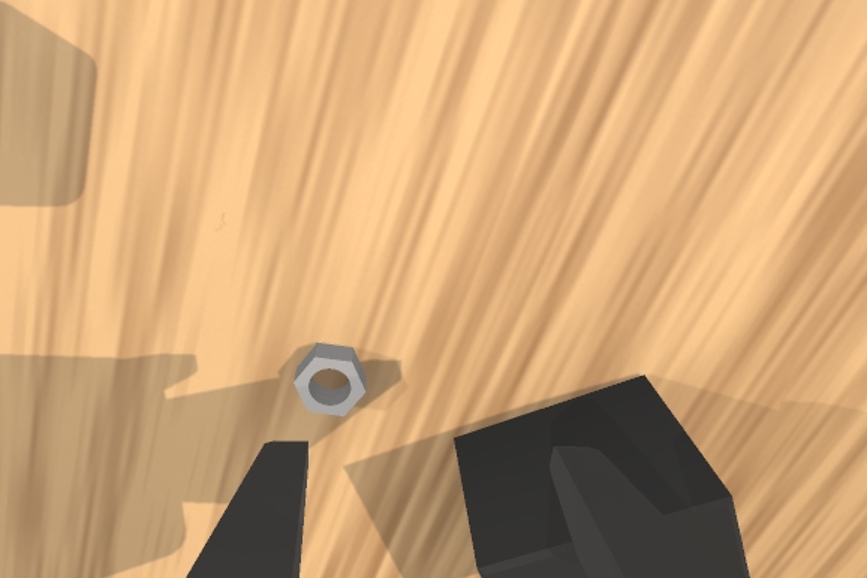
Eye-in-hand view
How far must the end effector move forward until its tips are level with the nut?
4.1 centimeters
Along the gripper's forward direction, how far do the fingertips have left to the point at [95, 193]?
4.6 centimeters
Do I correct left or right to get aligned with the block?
right
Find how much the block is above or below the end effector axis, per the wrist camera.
down: 2.1 centimeters
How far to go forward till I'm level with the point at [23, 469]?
4.5 centimeters
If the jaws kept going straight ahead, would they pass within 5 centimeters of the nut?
yes
